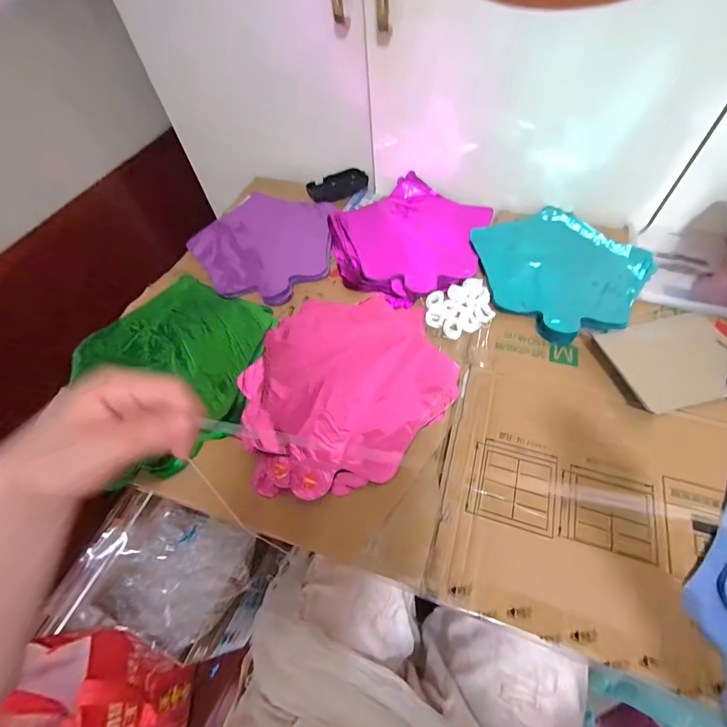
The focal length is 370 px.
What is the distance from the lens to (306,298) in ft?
1.754

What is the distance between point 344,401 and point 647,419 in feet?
1.081

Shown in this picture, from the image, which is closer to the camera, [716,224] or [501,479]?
[501,479]

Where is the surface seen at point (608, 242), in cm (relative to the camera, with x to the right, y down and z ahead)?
(38.6, -19.2, 56.6)

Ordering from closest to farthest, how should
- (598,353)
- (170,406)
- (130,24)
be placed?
(170,406)
(598,353)
(130,24)

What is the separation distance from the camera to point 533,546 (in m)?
0.342

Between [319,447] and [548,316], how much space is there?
32.8cm

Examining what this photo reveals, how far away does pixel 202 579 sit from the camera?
0.724 meters

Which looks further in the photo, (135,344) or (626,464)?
(135,344)

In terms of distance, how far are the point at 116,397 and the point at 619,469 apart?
435 millimetres

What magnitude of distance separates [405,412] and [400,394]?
2.3 centimetres

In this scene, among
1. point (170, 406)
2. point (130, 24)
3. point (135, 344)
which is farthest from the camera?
point (130, 24)

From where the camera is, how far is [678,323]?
1.519 feet

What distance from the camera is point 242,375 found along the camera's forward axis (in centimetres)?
45.7

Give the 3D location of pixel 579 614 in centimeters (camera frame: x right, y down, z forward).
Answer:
(18.6, 21.5, 31.3)

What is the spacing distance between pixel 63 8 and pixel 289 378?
106.1 centimetres

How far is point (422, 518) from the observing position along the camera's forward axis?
36.4 centimetres

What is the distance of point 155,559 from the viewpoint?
30.54 inches

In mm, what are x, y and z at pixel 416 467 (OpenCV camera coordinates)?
(56, 110, 387)

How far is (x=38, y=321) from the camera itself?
795 mm

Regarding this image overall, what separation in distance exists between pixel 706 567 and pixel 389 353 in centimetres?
36.0

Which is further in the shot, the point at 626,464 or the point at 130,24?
the point at 130,24

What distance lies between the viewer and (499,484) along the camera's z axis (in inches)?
14.62
